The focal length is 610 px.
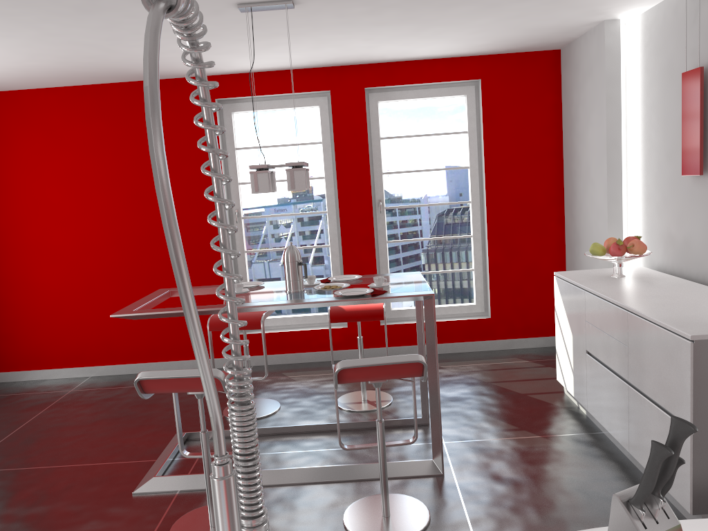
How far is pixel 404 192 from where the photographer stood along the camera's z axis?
5.54m

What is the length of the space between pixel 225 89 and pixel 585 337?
3562 mm

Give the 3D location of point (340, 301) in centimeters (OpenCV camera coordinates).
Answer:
(-7, 19, 319)

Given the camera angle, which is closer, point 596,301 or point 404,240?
point 596,301

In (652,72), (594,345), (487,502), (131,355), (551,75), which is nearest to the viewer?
(487,502)

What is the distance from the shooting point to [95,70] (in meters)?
4.75

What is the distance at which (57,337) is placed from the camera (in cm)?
562

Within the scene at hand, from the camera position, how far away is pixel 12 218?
5.48 meters

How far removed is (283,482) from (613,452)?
185 centimetres

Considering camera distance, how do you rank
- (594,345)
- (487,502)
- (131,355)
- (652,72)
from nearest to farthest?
1. (487,502)
2. (594,345)
3. (652,72)
4. (131,355)

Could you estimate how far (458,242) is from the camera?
18.3 ft

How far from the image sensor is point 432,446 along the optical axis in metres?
3.38

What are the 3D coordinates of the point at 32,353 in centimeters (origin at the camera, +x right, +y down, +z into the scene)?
(-296, 81, 565)

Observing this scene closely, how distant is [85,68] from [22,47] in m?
0.77

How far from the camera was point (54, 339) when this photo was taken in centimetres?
563

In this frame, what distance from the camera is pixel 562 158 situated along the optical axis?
5.36 metres

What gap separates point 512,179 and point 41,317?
442 centimetres

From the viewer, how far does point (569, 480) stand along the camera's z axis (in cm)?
316

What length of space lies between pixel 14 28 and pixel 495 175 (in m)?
3.74

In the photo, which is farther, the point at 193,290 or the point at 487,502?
the point at 193,290

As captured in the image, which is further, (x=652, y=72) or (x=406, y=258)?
(x=406, y=258)

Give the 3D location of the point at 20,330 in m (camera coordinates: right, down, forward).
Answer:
(-3.06, 0.60, 5.62)

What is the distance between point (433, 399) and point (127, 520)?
5.50 ft
